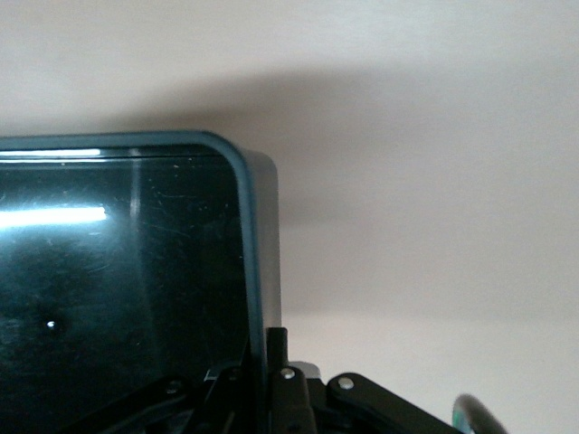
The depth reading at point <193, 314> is 221 millimeters.
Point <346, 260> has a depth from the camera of 380 millimeters.
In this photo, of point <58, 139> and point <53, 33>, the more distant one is point <53, 33>.
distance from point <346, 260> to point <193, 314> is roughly 201 millimeters
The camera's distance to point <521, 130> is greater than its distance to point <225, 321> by 83 millimeters.
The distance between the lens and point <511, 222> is 339 millimeters.
